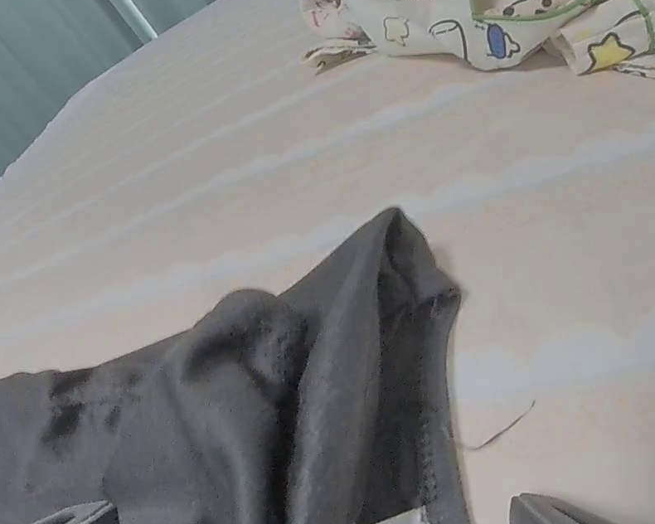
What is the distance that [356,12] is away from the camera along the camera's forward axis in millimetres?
274

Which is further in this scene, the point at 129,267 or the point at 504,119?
the point at 129,267

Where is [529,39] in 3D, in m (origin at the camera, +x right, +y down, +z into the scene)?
(0.097, -0.107, 0.185)

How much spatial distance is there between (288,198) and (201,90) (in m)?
0.306

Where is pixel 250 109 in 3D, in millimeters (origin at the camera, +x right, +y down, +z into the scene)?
(-61, -123, 336)

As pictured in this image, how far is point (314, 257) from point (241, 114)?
0.205 m

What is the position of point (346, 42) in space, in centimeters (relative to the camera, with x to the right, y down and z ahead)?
(1.5, -16.3, 30.3)

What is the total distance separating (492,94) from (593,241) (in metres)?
0.107

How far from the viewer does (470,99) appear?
20.7 centimetres

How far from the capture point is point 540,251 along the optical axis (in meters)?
0.136

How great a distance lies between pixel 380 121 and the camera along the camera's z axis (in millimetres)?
231

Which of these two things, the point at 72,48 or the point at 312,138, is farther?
the point at 72,48

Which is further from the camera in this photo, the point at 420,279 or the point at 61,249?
the point at 61,249

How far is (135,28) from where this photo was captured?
144.1 cm

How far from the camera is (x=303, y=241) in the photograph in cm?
19.5

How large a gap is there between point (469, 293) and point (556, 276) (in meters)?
0.029

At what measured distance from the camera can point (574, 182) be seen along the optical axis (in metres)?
0.146

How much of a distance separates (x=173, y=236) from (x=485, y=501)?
0.733 ft

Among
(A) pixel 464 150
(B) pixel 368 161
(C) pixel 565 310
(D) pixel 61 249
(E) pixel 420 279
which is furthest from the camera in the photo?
(D) pixel 61 249

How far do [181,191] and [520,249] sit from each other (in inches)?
9.21

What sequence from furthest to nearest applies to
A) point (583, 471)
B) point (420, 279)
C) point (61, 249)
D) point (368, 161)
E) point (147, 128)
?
point (147, 128), point (61, 249), point (368, 161), point (420, 279), point (583, 471)

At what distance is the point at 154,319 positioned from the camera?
211mm

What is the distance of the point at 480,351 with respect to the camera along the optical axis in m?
0.124
